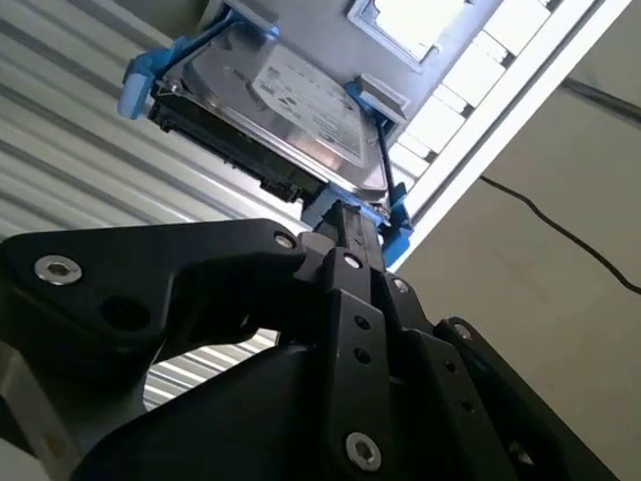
Operator: Looking at this photo, is the point at column 327, row 461 or the disk at column 301, row 104 farther from where the picture was taken? Reply in plain English.
Robot: The disk at column 301, row 104 is the farther one.
Operator: How far does the point at column 82, row 393 lie from the point of view of this shot? Give it in mm. No need to be exact. Reply in plain English.
Robot: Around 69 mm.
Operator: Find out if the point at column 53, row 164 is farther than 200 mm from the camera
Reply YES or NO.
Robot: YES
Operator: Please estimate how far the disk at column 301, row 104 lies from the point at column 332, row 405. Give it in mm. No need to be exact. Reply in plain English.
Robot: Around 168 mm, point to point.
Operator: What distance separates the point at column 37, row 109 from the camera? Give it in mm. No need to be exact. Reply in plain English.
Robot: 325 mm or so.
Operator: Quick one: depth of the point at column 332, row 405? Give it in mm. No need to be exact. Reply in plain English.
Robot: Approximately 70 mm.
Operator: How far away from the viewer does the point at column 324, row 188 sit? Give it in mm. No need to be exact. Reply in plain English.
Robot: It's roughly 177 mm from the lens.
